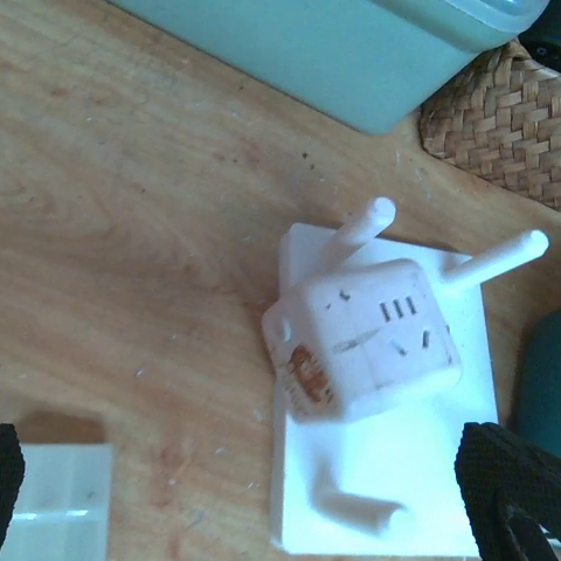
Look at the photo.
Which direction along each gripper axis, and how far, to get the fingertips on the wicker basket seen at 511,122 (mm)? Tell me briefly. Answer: It needs 160 mm to the right, 44 mm up and 211 mm forward.
